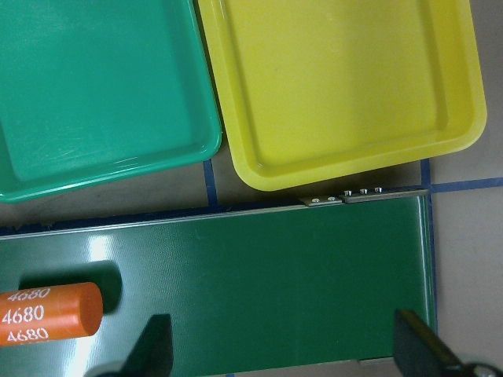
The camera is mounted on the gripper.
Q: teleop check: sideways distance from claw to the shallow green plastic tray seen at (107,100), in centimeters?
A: 16.7 left
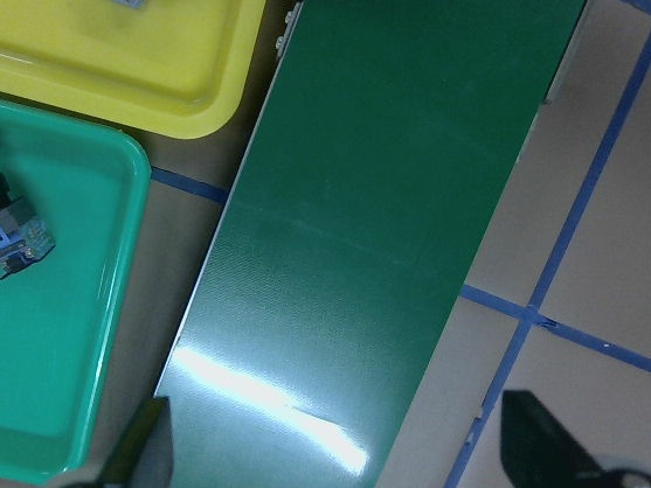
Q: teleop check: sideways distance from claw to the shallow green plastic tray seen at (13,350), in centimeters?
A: 20.9 left
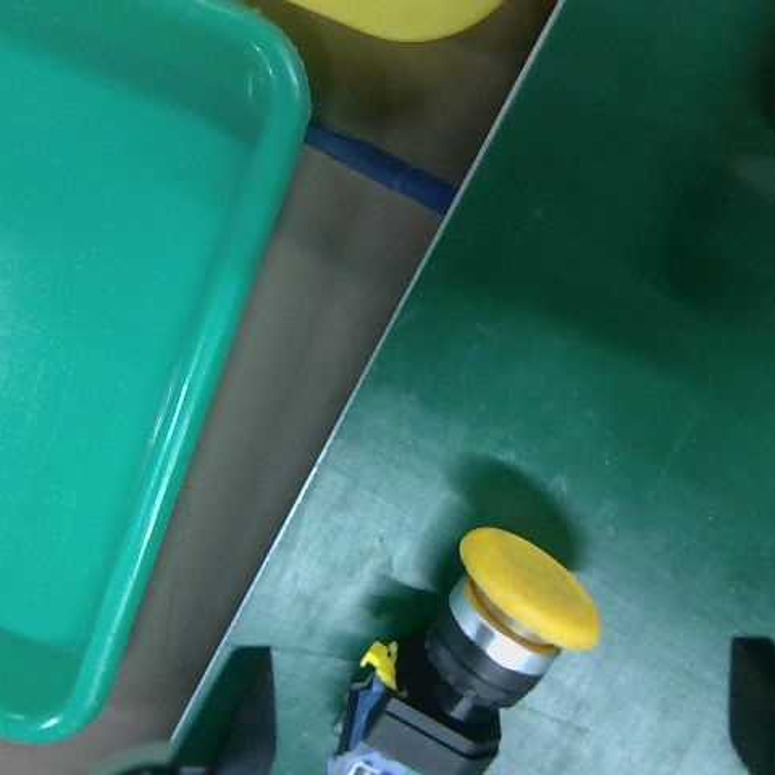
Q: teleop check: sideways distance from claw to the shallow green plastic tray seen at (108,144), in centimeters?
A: 12.1 left
